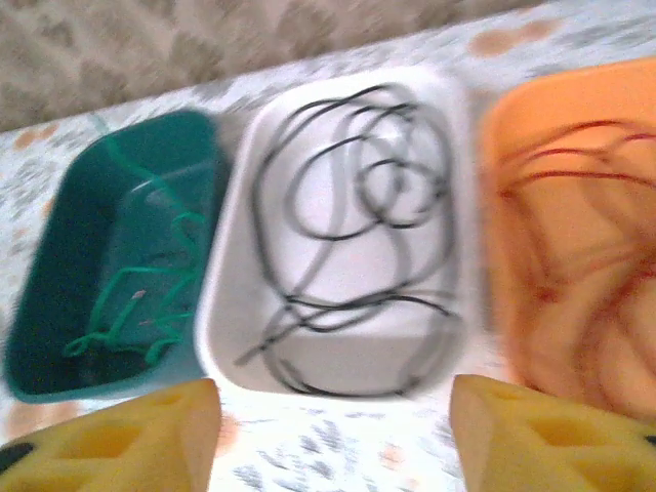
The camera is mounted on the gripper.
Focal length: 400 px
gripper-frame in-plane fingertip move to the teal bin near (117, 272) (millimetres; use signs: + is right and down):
[-199, 108]
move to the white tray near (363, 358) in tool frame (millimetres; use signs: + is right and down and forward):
[22, 110, 141]
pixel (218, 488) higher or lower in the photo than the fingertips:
lower
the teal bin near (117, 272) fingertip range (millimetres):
344
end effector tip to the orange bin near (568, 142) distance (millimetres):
277
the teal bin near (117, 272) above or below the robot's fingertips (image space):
above
